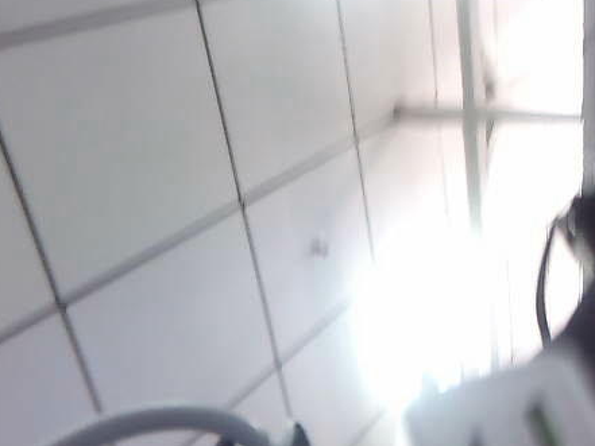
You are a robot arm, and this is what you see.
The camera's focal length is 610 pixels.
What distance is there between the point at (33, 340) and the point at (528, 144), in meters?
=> approximately 2.049m
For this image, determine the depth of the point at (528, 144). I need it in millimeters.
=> approximately 2573mm
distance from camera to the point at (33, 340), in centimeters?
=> approximately 138.0cm
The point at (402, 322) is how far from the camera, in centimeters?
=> approximately 243.2cm
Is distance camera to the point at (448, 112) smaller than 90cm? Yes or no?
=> no
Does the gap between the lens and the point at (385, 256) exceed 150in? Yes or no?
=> no
